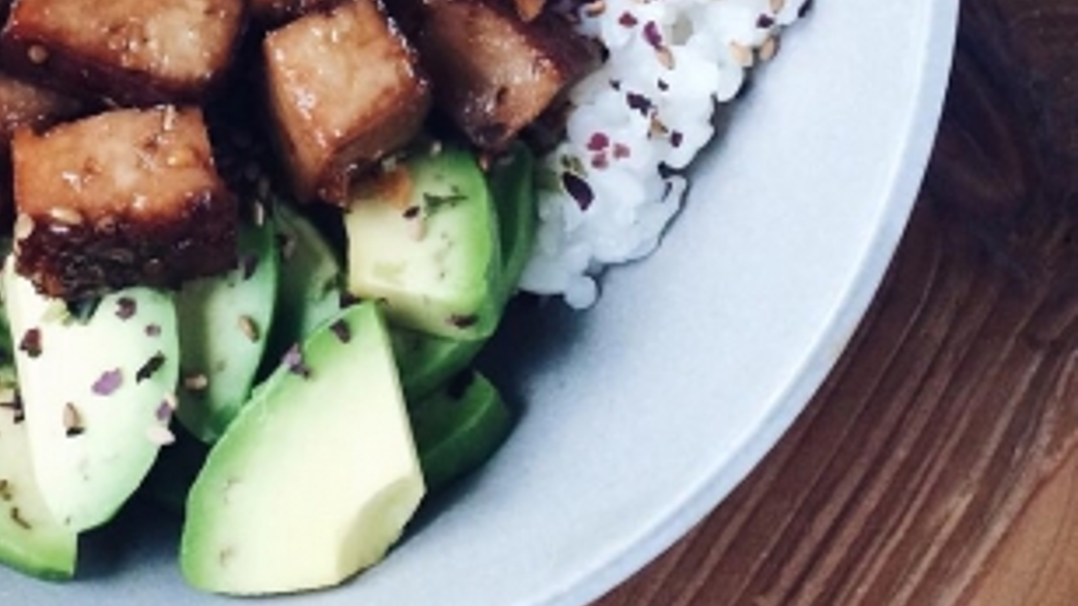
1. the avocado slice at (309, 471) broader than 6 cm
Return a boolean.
False
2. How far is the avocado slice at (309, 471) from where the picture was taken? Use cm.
The camera is 36.3 cm from the avocado slice at (309, 471).
